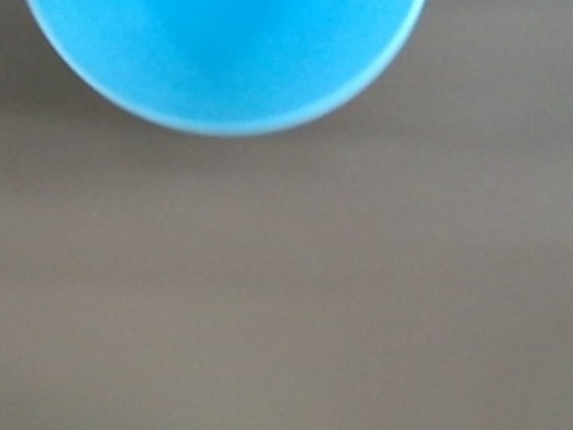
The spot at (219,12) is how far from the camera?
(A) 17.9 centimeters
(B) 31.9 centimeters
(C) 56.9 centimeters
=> (A) 17.9 centimeters
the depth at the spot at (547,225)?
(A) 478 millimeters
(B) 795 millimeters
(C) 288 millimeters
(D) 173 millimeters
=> (C) 288 millimeters
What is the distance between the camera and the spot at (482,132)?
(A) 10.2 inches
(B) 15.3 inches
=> (A) 10.2 inches
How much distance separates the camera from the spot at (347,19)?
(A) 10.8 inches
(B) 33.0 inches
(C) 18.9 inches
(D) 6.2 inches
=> (D) 6.2 inches
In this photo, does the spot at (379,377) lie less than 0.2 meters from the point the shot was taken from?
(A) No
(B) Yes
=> (A) No
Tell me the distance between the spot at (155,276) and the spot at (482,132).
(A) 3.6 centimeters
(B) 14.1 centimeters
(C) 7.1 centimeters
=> (B) 14.1 centimeters
